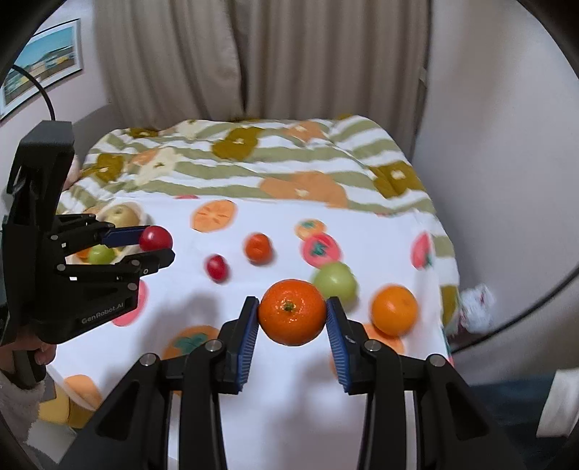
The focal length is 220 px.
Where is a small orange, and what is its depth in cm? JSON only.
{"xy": [292, 307], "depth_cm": 10.9}
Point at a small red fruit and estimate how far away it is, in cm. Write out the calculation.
Position in the image: (216, 266)
Edge pixels: (210, 256), (223, 280)
Apparent span = √((223 − 210)² + (280 − 256)²) = 27 px
Real span ≈ 3.6 cm
Depth = focal length × real span ÷ apparent span = 220 × 3.6 ÷ 27 = 29.3 cm
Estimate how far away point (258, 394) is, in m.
0.195
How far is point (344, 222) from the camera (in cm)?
35.6
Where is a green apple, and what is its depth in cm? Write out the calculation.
Position in the image: (334, 278)
Edge pixels: (323, 265), (351, 301)
Apparent span = √((351 − 323)² + (301 − 265)²) = 46 px
Real span ≈ 5.1 cm
Depth = focal length × real span ÷ apparent span = 220 × 5.1 ÷ 46 = 24.4 cm
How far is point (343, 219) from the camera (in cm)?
35.9
